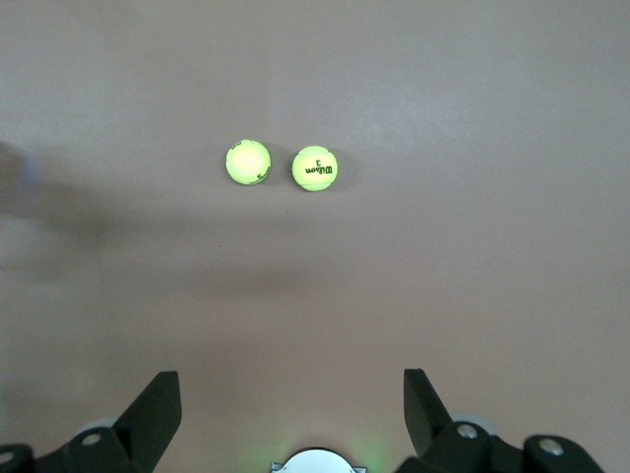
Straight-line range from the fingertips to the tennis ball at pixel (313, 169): 42.3 centimetres.
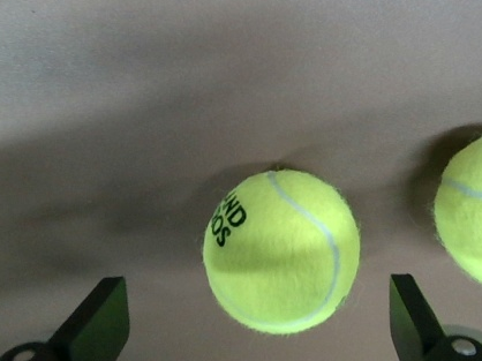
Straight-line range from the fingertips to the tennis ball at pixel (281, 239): 1.9 centimetres.
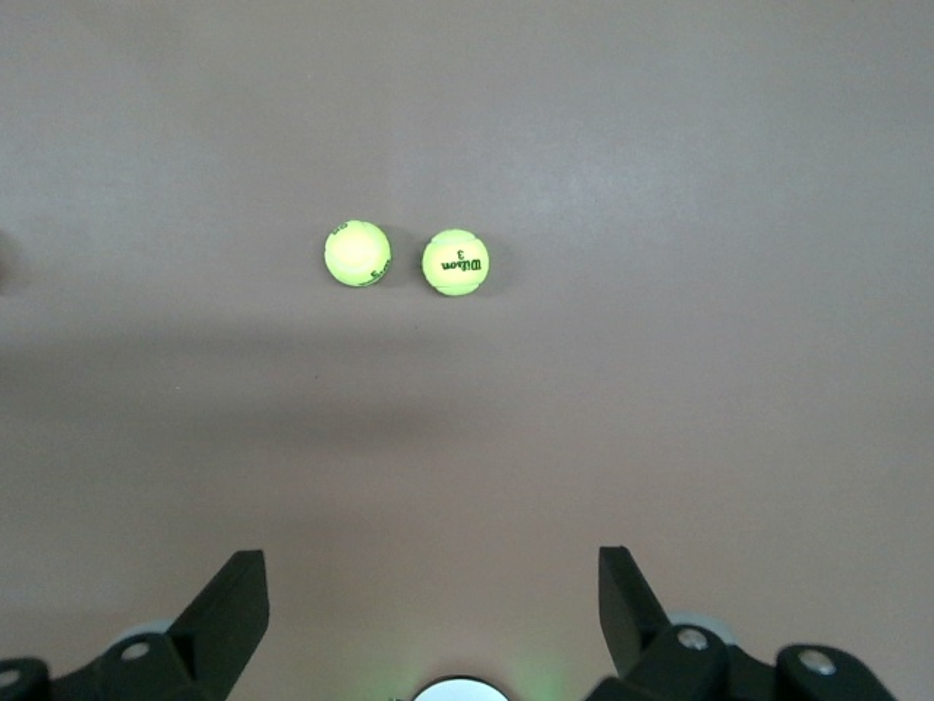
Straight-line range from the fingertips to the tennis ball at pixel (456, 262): 42.4 centimetres.
